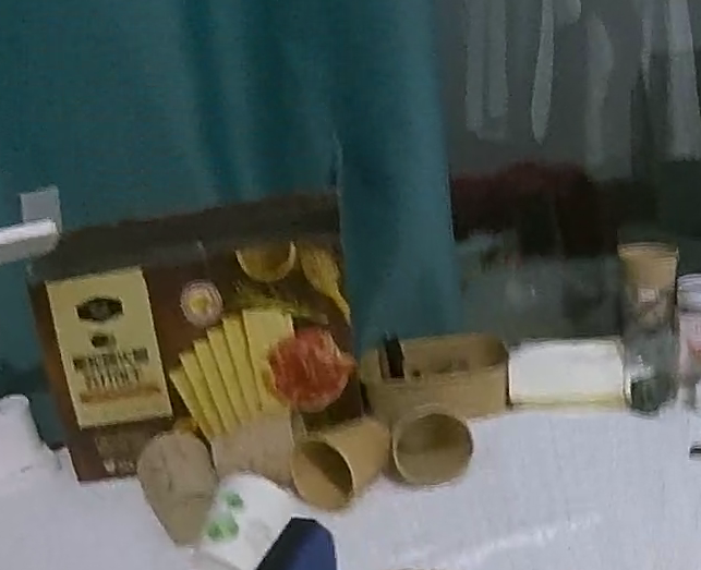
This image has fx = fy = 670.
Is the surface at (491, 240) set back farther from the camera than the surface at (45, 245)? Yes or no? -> yes
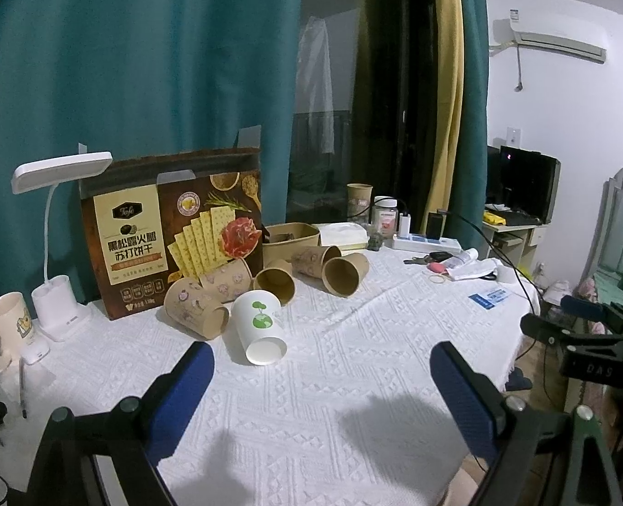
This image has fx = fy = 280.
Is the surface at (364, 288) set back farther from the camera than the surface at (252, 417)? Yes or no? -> yes
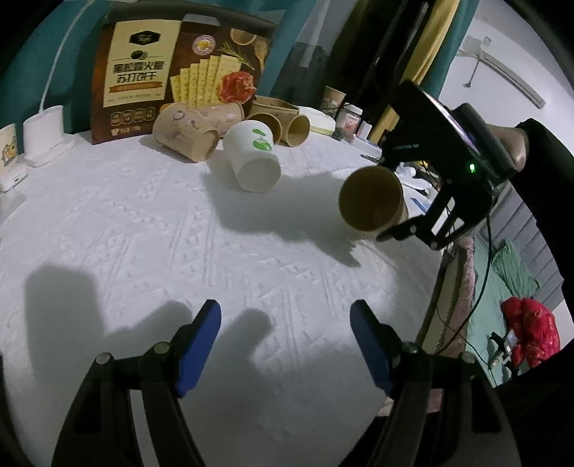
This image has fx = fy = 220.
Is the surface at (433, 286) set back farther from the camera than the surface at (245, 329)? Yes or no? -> yes
